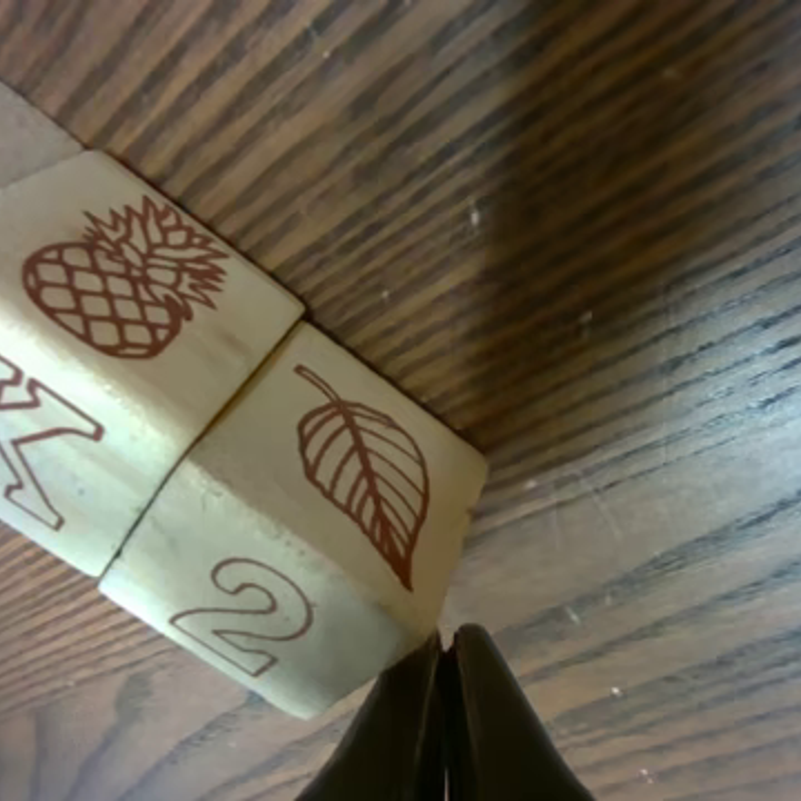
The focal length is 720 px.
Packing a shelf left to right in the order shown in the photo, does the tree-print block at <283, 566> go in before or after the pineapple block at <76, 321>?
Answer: after
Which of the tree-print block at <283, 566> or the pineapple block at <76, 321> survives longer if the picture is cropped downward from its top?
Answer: the tree-print block
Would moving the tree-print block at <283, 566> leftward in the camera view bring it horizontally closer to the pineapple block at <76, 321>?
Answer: yes
